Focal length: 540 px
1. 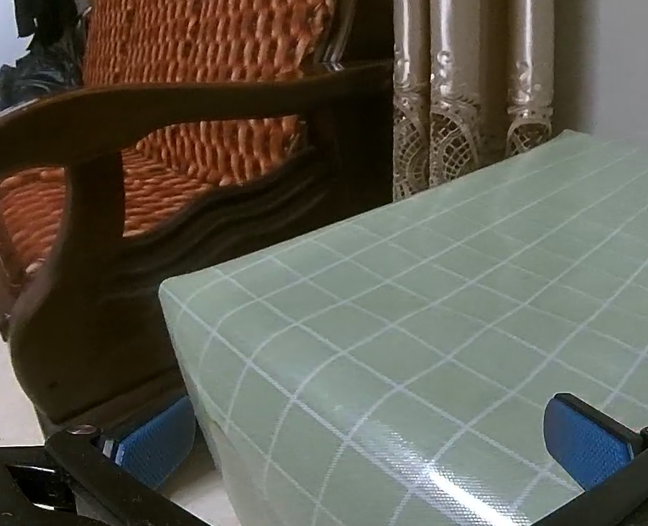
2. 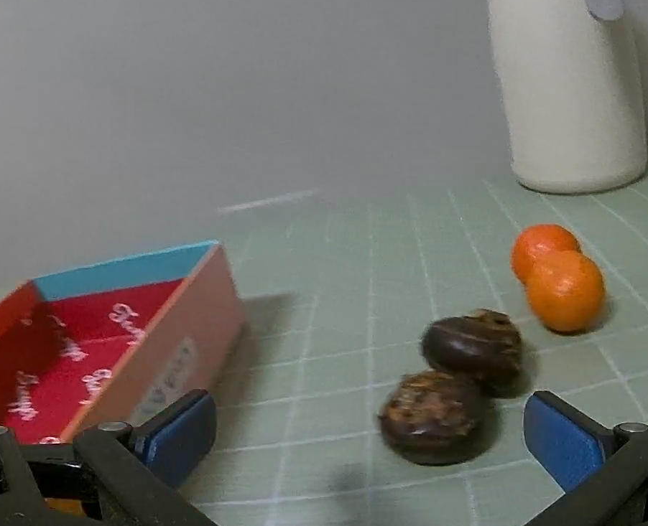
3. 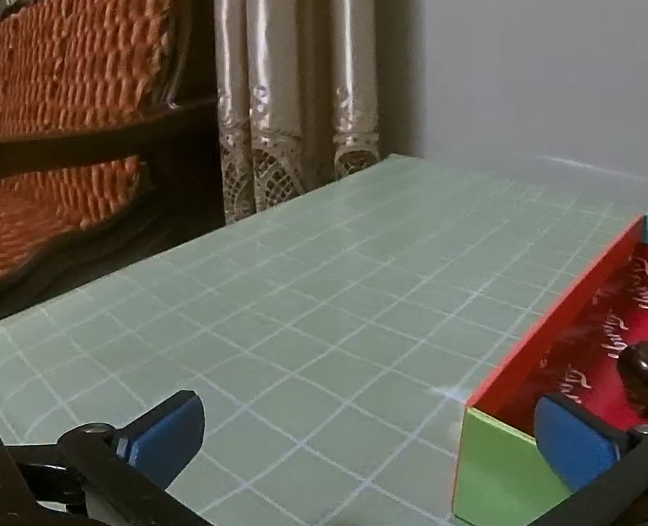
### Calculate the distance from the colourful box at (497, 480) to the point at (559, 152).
About 0.527 meters

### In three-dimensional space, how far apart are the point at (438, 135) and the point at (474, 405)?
About 0.590 meters

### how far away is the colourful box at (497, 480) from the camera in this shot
About 0.168 meters

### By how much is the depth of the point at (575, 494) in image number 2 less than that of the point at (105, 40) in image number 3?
0.836 meters

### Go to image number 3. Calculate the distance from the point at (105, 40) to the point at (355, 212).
About 0.713 meters

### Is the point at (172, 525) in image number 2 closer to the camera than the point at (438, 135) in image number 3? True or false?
True

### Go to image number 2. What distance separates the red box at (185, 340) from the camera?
About 0.269 meters

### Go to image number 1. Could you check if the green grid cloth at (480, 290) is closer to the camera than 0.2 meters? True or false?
False

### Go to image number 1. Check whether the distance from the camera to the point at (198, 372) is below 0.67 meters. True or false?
True

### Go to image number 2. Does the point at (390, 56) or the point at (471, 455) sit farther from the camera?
The point at (390, 56)

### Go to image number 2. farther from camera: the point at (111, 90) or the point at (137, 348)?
The point at (111, 90)

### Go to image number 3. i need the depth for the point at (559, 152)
About 0.597 meters

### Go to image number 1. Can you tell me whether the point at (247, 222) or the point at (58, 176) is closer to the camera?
The point at (247, 222)

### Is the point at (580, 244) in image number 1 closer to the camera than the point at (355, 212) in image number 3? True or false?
True

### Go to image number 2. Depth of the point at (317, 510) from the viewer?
About 0.192 meters

